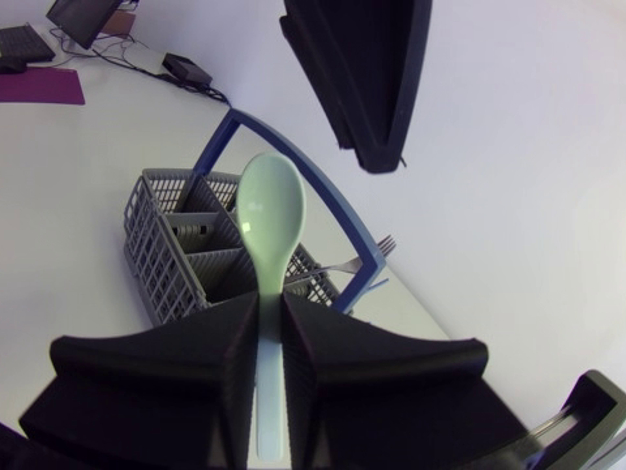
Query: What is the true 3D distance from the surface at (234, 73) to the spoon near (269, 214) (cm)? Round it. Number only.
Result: 107
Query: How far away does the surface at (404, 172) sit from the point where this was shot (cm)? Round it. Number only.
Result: 70
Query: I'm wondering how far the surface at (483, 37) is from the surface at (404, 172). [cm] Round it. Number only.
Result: 42
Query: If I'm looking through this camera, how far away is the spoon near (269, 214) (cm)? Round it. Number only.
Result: 11
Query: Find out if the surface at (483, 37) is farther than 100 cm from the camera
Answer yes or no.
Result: No
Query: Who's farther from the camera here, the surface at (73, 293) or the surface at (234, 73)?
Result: surface at (234, 73)
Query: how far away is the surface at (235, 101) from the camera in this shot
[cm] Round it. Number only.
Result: 97
